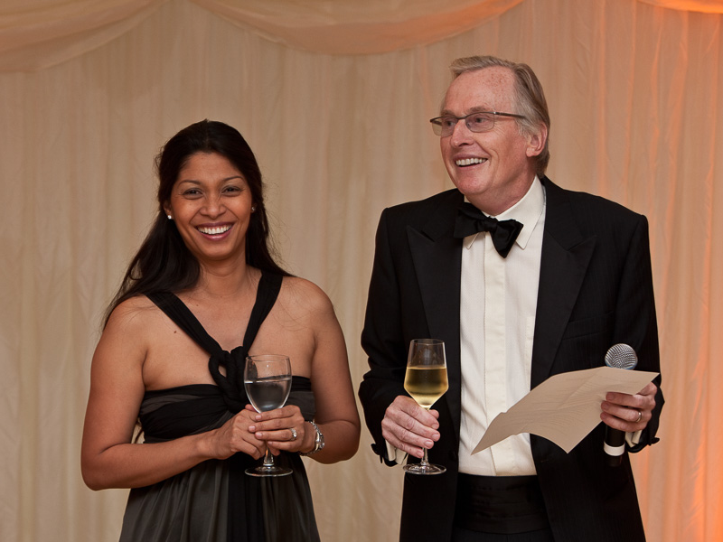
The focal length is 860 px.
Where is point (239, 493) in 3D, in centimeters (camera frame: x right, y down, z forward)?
(-34, 62, 239)

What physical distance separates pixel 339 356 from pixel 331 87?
7.24 feet

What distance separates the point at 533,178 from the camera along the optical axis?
2.42 metres

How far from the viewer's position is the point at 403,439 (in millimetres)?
2096

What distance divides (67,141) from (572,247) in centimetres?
300

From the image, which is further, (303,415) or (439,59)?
(439,59)

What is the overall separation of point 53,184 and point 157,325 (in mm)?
2237

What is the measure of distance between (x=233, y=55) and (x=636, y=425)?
10.2 feet

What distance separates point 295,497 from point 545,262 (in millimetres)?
975

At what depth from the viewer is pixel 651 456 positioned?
4256mm

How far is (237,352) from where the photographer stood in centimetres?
243

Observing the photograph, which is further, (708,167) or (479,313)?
(708,167)

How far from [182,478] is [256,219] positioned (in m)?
0.82

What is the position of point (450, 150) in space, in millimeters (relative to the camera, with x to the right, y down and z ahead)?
(241, -326, 2323)

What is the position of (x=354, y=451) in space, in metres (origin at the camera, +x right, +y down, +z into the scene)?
(-0.02, 0.54, 2.58)

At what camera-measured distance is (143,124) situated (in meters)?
4.43

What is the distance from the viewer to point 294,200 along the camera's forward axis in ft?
14.7

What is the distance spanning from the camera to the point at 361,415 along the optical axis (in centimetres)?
453

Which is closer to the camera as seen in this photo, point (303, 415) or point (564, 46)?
point (303, 415)

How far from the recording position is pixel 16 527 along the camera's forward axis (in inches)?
171

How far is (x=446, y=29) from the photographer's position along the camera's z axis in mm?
4146
